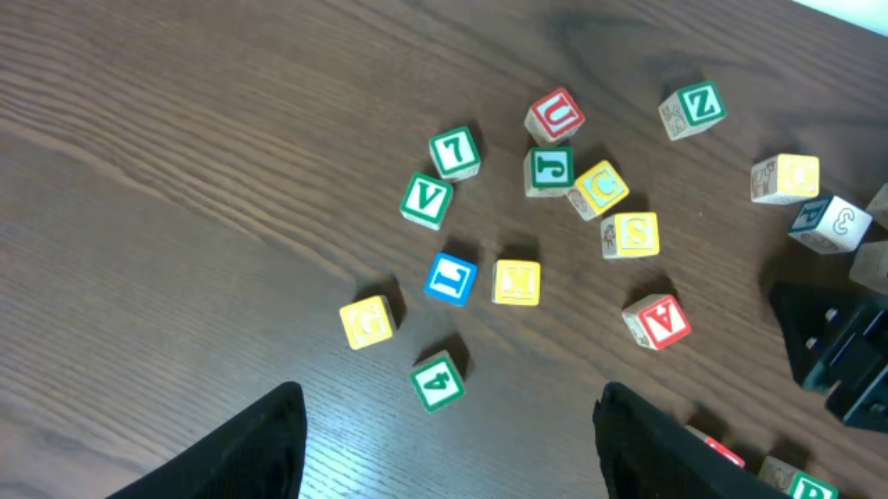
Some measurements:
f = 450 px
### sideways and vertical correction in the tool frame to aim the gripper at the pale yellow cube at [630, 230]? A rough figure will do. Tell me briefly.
Shift 13 centimeters right and 6 centimeters down.

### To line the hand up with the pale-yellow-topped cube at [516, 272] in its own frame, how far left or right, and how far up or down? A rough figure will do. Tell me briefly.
Move 5 centimeters right and 8 centimeters down.

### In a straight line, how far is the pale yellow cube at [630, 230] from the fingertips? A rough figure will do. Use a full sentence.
The fingertips are 26 centimeters from the pale yellow cube at [630, 230].

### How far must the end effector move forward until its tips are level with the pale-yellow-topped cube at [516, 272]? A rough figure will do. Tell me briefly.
The pale-yellow-topped cube at [516, 272] is 20 centimeters ahead.

